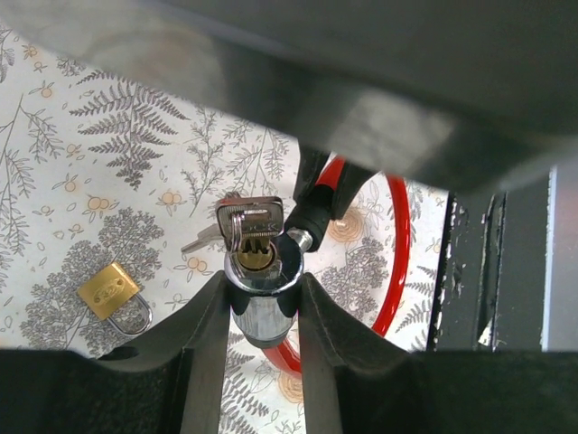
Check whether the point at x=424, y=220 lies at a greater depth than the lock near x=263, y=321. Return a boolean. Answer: True
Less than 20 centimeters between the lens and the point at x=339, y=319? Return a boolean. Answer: True
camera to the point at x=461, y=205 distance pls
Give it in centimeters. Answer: 42.1 centimeters.
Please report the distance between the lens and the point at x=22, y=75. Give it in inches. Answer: 12.7 inches.
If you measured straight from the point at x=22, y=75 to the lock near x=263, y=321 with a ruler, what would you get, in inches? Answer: 13.1 inches.
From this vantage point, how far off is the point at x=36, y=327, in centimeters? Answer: 28.2 centimeters.
